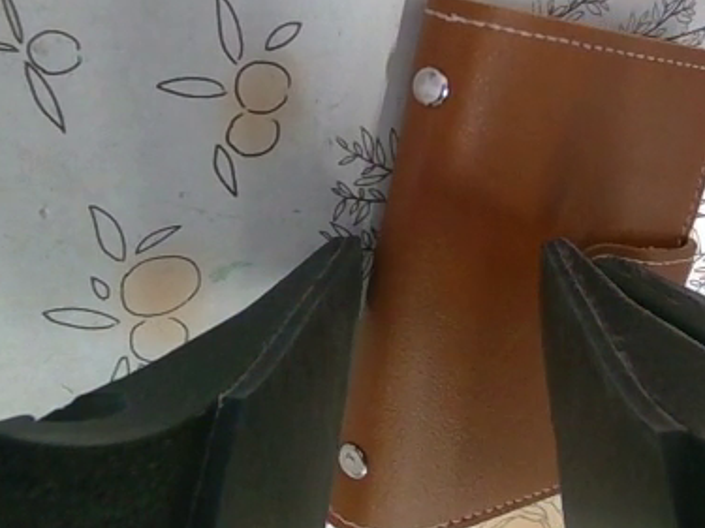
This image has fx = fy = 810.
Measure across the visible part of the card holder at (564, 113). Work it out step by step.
Physical size: about 10.4 cm
Edge pixels: (478, 521), (583, 27)
Size in the image = sqrt((583 - 478)^2 + (521 - 27)^2) = 505 px
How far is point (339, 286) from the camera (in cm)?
12.4
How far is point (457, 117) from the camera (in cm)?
13.9
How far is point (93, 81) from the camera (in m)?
0.117
